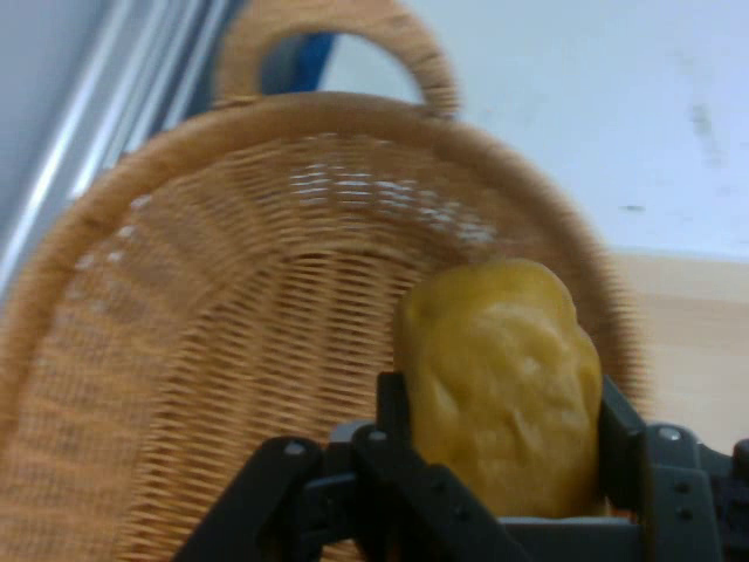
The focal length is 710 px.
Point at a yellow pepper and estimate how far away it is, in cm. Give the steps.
Pixel: (497, 360)
Edge pixels: (407, 388), (600, 388)
Size in pixels = 600 - 407 = 193 px
True size: about 4.3 cm
Distance = focal length * true size / size in pixels = 710 * 4.3 / 193 = 15.8 cm
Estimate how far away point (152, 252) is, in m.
0.35
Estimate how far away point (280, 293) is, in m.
0.36
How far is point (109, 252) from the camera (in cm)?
33.6
